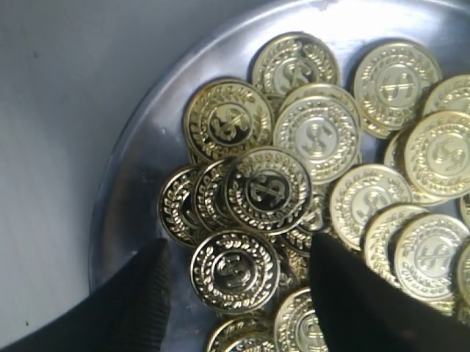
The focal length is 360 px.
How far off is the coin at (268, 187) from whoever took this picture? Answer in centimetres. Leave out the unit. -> 13.9
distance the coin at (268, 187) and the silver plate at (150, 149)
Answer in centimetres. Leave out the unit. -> 4.7
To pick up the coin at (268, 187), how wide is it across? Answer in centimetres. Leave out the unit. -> 3.3
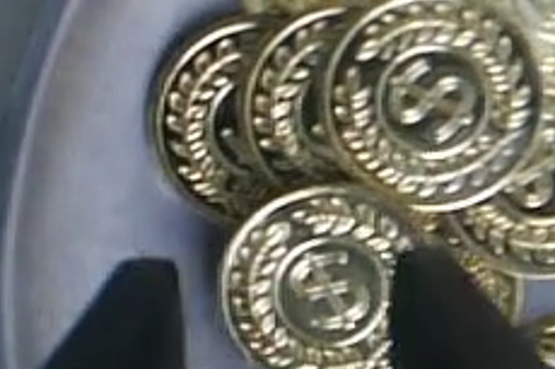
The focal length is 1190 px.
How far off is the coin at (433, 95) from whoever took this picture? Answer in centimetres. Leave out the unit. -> 18.2
